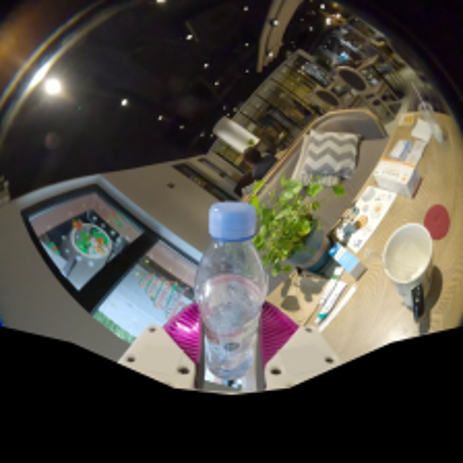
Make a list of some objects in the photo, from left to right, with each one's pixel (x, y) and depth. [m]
- display screen: [160, 286]; 1.302 m
- green potted plant: [288, 236]; 0.416 m
- chevron patterned pillow: [329, 156]; 1.024 m
- blue and white box: [342, 255]; 0.377 m

